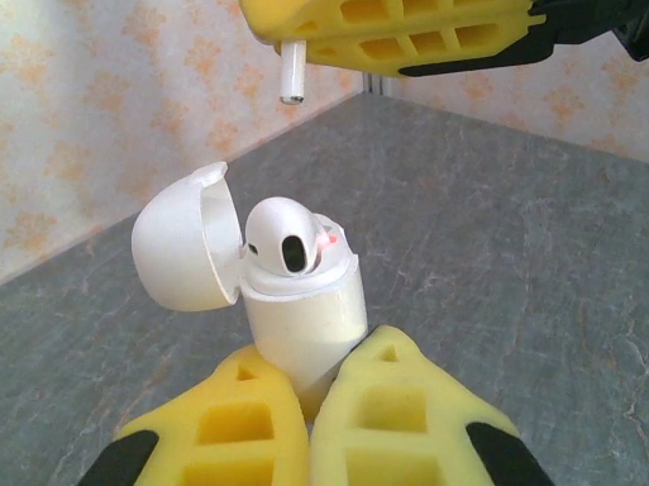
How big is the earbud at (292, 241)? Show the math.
Actual span ~ 1.2 cm
Edges: (247, 222), (318, 252)
Span in pixels = sqrt((318 - 247)**2 + (252 - 222)**2) = 77 px
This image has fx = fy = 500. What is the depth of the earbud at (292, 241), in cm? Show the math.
Distance = focal length * actual span / span in pixels = 500 * 1.2 / 77 = 7.8 cm
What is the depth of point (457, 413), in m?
0.061
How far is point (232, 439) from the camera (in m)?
0.069
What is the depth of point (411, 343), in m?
0.081
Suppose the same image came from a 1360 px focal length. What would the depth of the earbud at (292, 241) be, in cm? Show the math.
Distance = focal length * actual span / span in pixels = 1360 * 1.2 / 77 = 21.2 cm
